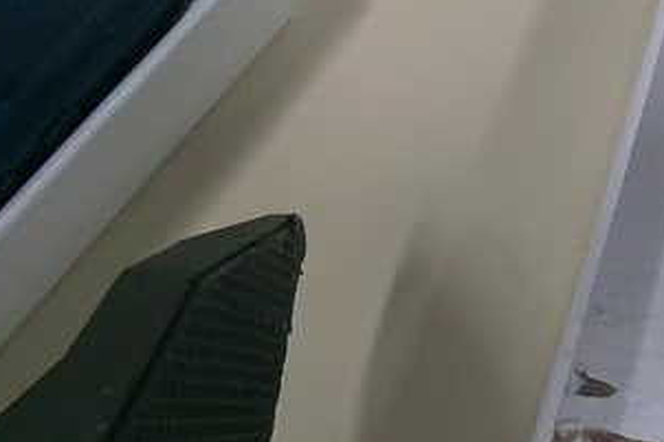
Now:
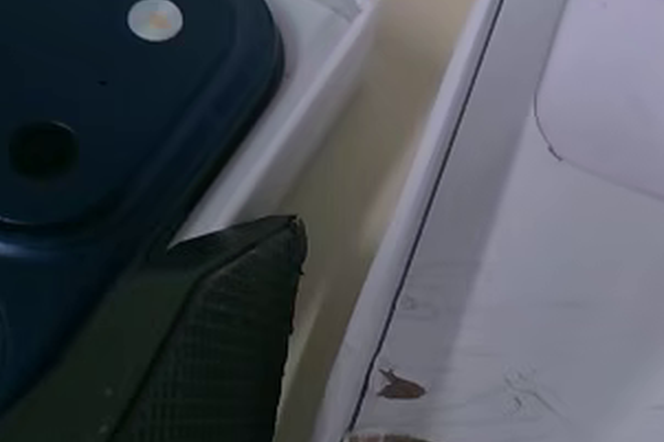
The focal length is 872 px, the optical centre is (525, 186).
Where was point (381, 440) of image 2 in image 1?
[580, 434]
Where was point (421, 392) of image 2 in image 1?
[612, 391]
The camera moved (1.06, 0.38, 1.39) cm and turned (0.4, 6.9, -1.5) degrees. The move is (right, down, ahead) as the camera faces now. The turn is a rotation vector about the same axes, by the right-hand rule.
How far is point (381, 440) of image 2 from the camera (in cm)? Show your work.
Match in image 1: (580, 434)
Lens distortion: small
Corrected for the turn = (580, 434) rotated by (-0.4, -6.9, 1.5) degrees = (468, 441)
Shift in x = 468 − 381 = 87 px
Pixels from centre = 468 − 525 = -57 px
Depth = (focal length × move right − pixels from centre × move ahead) ÷ shift = (872 × 1.06 − (-57) × 1.39) ÷ 87 = (924.32 − (-79.23)) ÷ 87 = 1003.55 ÷ 87 = 11.5 cm
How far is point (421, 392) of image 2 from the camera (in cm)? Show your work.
Match in image 1: (612, 391)
Lens distortion: small
Corrected for the turn = (612, 391) rotated by (-0.4, -6.9, 1.5) degrees = (501, 397)
Shift in x = 501 − 421 = 80 px
Pixels from centre = 501 − 525 = -24 px
Depth = (focal length × move right − pixels from centre × move ahead) ÷ shift = (872 × 1.06 − (-24) × 1.39) ÷ 80 = (924.32 − (-33.36)) ÷ 80 = 957.68 ÷ 80 = 12.0 cm
